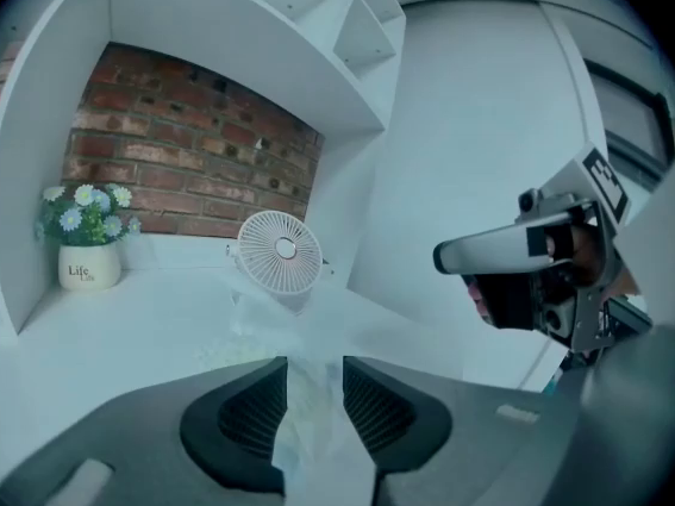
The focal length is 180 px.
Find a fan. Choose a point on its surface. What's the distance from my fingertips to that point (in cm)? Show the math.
Where the fingertips would meet: at (333, 352), depth ≈ 11.0 cm
Fan: at (279, 253), depth ≈ 27.3 cm
Ahead = object depth - fingertip depth = 27.3 - 11.0 = 16.3 cm
Right of the fingertips ≈ -7.3 cm
Down from the fingertips ≈ -8.0 cm
Straight-line distance = √(ahead² + right² + down²) = √(16.3² + (-7.3)² + (-8.0)²) = 19.6 cm
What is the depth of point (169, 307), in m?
0.24
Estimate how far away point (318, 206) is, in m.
0.62
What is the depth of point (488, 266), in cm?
9.3
